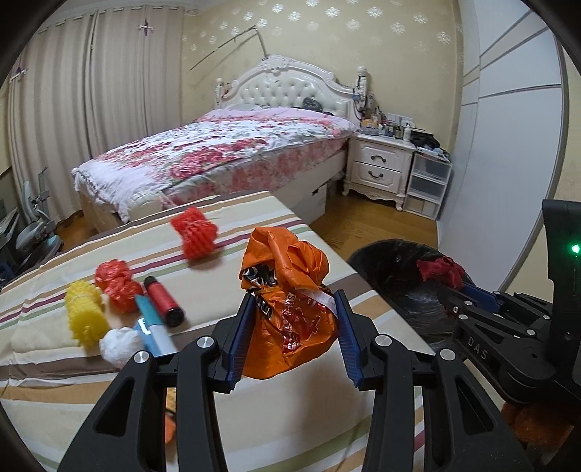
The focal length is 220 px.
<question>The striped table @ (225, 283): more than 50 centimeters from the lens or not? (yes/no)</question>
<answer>no</answer>
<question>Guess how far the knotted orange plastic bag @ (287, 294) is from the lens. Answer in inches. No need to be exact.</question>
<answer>It's 4 inches away.</answer>
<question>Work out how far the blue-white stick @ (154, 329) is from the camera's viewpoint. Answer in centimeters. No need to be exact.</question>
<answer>That's 17 centimeters.</answer>
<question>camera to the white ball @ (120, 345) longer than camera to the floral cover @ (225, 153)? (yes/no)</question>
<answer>no</answer>
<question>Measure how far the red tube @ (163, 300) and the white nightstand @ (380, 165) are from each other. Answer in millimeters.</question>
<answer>It comes to 1762 millimeters.</answer>
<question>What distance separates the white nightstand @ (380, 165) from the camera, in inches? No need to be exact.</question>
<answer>That's 63 inches.</answer>
